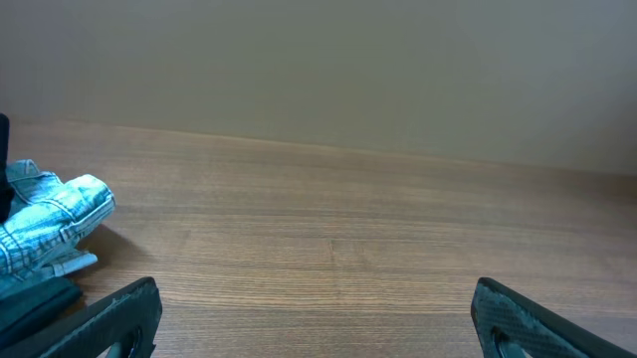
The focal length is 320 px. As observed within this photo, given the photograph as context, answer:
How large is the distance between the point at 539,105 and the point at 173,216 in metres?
0.681

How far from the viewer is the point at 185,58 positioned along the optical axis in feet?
1.718

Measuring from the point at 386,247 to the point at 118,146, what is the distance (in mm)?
438

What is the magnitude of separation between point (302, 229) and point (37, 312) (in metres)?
0.252

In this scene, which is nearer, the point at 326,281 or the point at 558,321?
the point at 558,321

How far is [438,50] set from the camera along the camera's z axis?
55.1cm

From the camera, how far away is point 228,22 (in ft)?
1.641

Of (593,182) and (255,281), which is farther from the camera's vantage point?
(593,182)

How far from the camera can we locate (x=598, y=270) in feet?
1.362

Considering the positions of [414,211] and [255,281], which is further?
[414,211]

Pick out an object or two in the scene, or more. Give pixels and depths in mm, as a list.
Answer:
- plain wall (318, 69): 551 mm

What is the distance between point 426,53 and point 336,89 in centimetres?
16.4

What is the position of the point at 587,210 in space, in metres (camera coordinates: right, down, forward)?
(0.473, 0.054, 0.563)

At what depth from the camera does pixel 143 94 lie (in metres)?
0.550

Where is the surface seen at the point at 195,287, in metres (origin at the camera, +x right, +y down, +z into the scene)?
(-0.115, 0.101, 0.299)

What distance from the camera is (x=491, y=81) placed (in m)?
0.590

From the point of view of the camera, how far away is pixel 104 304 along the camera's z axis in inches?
2.90

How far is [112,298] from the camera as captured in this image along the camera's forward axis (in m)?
0.077
